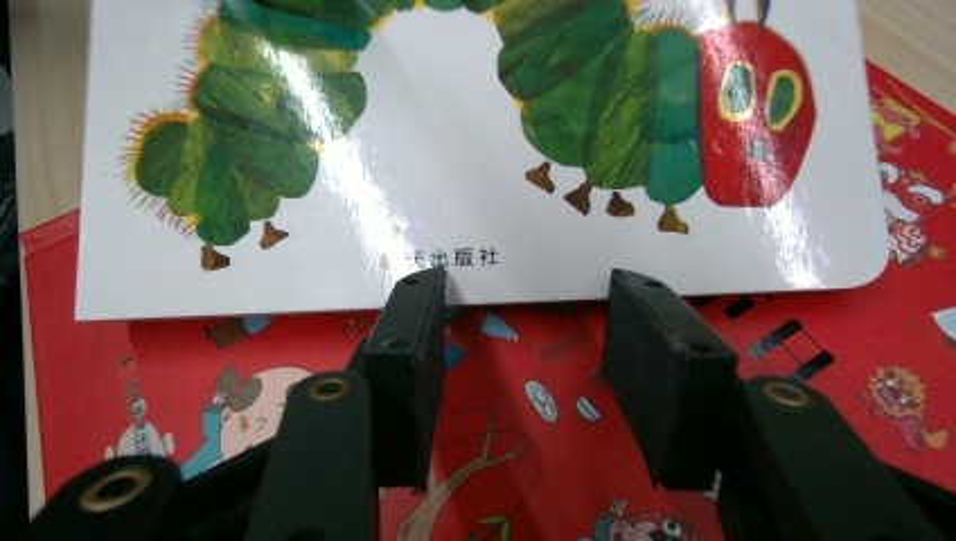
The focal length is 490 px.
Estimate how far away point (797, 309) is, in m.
0.111
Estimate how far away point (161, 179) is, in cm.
9.6
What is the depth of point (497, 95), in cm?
9.5
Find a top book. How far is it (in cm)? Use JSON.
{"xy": [339, 143], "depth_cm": 9.6}
